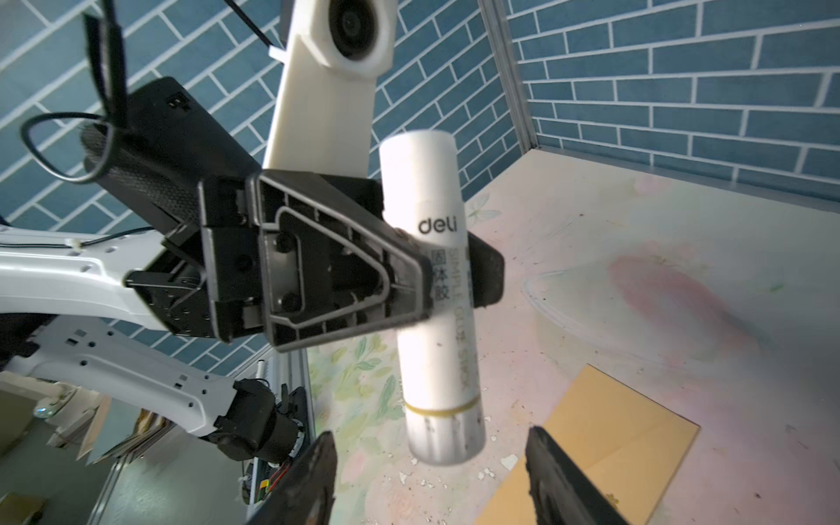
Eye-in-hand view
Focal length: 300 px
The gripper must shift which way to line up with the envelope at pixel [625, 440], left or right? Confirmed: right.
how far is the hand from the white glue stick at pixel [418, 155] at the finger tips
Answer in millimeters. I'd put it at 83 millimeters.
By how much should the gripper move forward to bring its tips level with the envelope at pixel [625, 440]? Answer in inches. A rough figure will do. 5 inches forward.
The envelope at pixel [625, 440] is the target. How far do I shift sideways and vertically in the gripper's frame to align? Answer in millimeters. Aligning the claw with the envelope at pixel [625, 440] in the gripper's frame takes 204 millimeters right and 188 millimeters down.
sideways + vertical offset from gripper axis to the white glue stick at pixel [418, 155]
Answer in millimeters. It's 1 millimeter left and 78 millimeters up in the gripper's frame.
